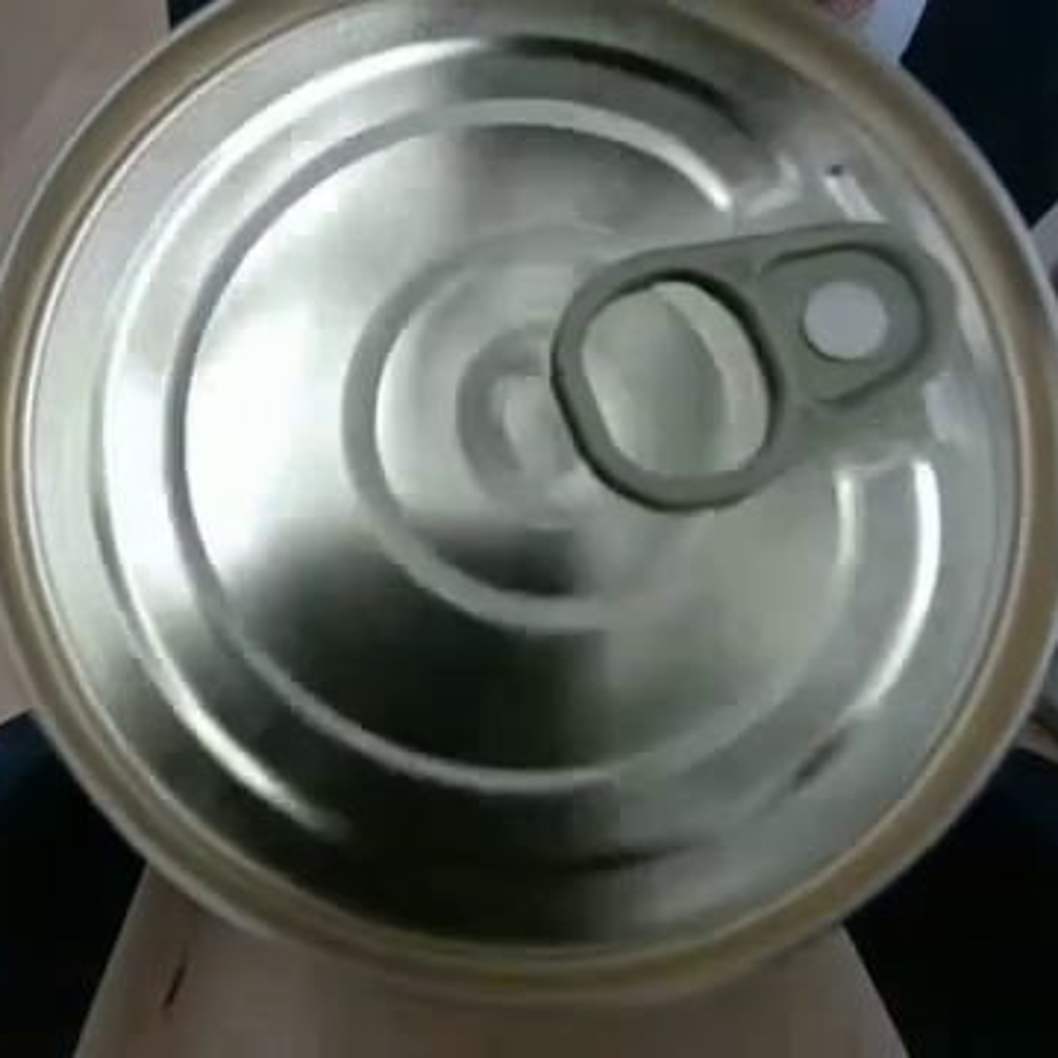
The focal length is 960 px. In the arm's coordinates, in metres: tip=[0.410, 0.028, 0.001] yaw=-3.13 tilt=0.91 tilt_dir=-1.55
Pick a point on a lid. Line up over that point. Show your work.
Lid: pixel (533, 471)
Spot straight below the gripper: (481, 704)
Gap right in the picture: about 0.001 m
Gap up in the picture: about 0.001 m
Picture right, in the arm's axes = (cos(yaw), sin(yaw)) = (cos(-3.13), sin(-3.13)) = (-1.000, -0.012)
Picture up, in the arm's axes = (-sin(yaw), cos(yaw)) = (0.012, -1.000)
Move = gap right * picture right + gap up * picture up = 0.001 * (-1.000, -0.012) + 0.001 * (0.012, -1.000) = (-0.001, -0.001) m
New position = tip + move = (0.410, 0.028) + (-0.001, -0.001) = (0.409, 0.027) m
Length of the move = sqrt((-0.001)^2 + (-0.001)^2) = 0.001 m
Lined up before the move (within 0.02 m)? 0.001 < 0.02, so yes
